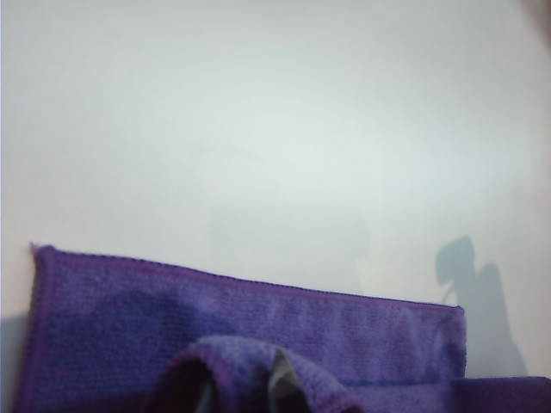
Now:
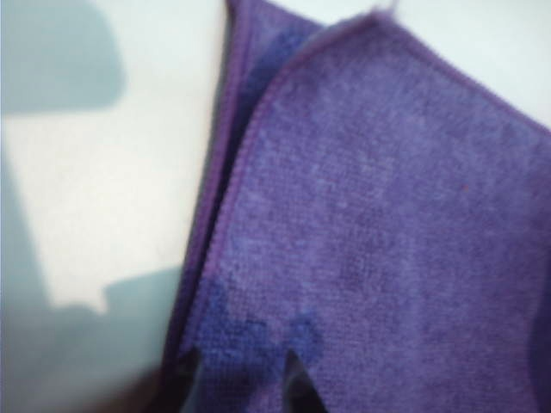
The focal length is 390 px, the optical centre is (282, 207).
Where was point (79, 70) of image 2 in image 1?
out of view
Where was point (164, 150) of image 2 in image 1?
out of view
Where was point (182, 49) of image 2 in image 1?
out of view
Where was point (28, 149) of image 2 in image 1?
out of view
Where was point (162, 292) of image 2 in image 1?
out of view
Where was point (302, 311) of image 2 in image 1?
out of view
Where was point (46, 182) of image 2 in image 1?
out of view
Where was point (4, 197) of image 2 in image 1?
out of view
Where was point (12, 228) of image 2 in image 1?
out of view
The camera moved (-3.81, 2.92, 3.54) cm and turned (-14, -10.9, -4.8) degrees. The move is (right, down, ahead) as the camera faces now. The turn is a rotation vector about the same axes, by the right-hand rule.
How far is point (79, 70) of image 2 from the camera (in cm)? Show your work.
Same point in image 1: out of view, so can't triangulate
Depth by eye ≈ 8.8 cm
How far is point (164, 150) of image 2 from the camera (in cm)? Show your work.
Same point in image 1: out of view, so can't triangulate
Depth by eye ≈ 10.0 cm
